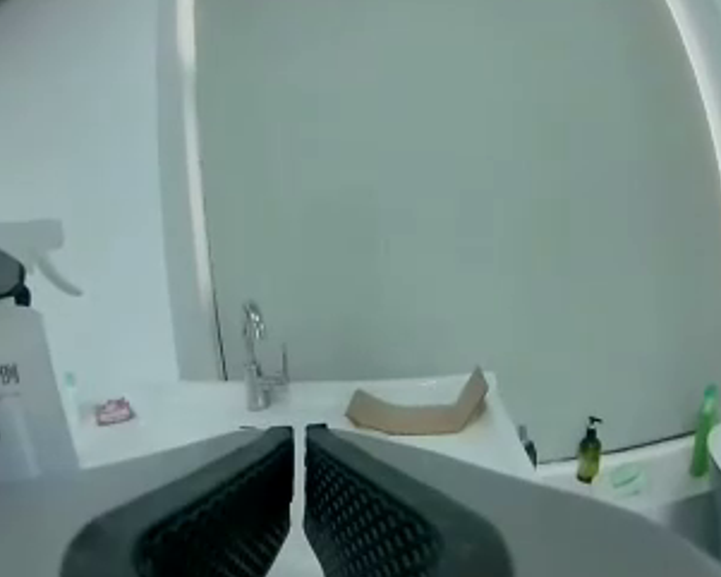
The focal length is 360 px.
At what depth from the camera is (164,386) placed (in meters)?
0.890

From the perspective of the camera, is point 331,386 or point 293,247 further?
point 293,247

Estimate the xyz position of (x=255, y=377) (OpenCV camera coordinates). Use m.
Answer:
(-0.230, 0.202, 0.780)

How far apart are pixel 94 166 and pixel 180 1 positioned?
690mm

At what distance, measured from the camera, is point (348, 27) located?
936 millimetres

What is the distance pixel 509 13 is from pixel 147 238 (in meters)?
1.245

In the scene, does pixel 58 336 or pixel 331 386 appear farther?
pixel 58 336

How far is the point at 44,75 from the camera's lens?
0.920m

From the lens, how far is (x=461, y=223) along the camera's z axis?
3.137ft

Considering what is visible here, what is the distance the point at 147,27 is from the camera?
0.834 meters

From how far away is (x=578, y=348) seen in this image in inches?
37.18

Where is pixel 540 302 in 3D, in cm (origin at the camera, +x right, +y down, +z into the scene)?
(48.1, 4.6, 94.7)

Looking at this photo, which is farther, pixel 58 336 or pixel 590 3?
pixel 58 336

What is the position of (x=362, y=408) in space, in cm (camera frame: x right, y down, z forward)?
(0.8, 24.4, 73.3)

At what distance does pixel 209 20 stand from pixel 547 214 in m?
1.269

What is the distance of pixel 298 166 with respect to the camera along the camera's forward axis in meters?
0.999

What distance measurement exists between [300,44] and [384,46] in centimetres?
26.6

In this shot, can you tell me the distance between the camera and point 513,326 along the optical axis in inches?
37.91

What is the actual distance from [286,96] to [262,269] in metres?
0.536

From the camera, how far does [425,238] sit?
0.972 meters

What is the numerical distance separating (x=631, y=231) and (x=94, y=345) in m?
1.590
